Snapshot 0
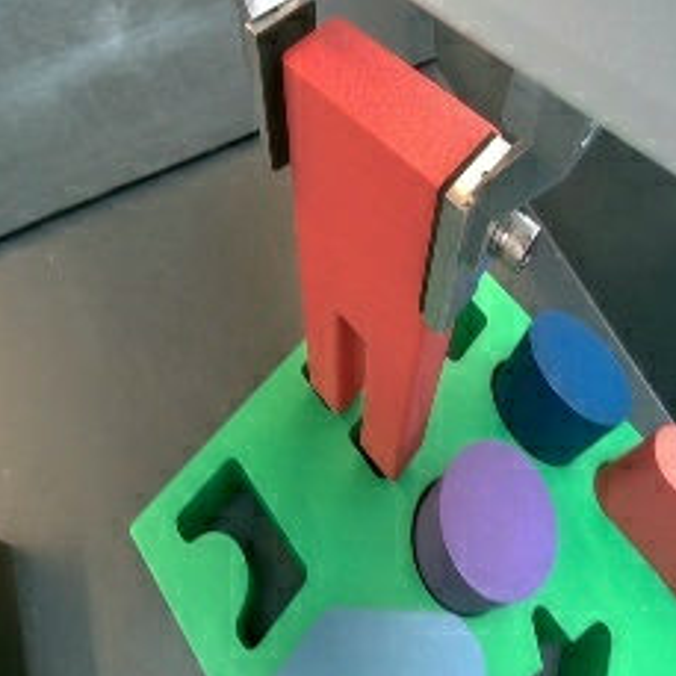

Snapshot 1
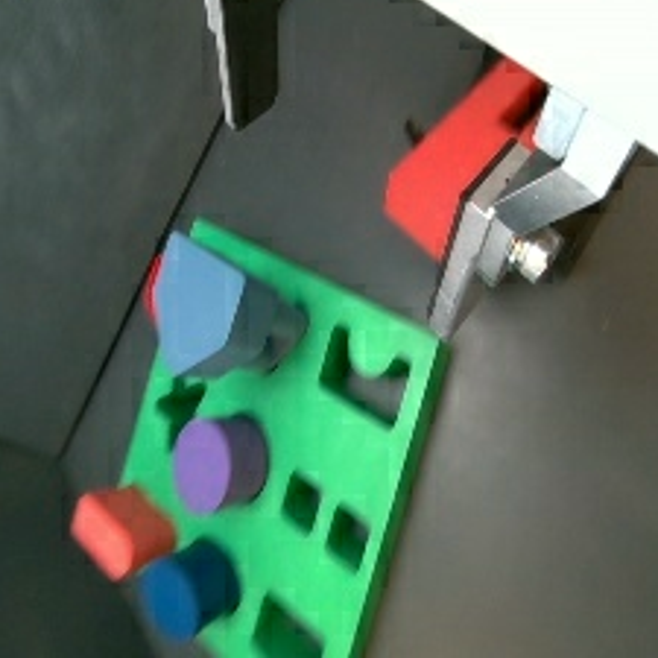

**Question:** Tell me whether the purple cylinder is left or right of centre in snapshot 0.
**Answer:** right

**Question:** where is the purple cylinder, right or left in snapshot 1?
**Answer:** left

